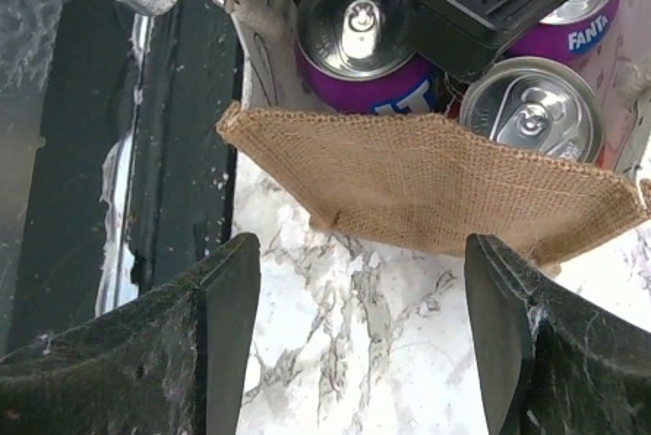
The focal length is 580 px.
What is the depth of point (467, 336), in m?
0.31
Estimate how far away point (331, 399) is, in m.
0.31
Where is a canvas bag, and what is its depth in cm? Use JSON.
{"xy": [413, 182], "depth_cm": 21.1}
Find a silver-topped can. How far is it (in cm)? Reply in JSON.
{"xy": [530, 104], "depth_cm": 21.6}
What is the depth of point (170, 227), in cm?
33.8
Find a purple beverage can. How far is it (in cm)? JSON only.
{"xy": [577, 25], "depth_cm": 22.6}
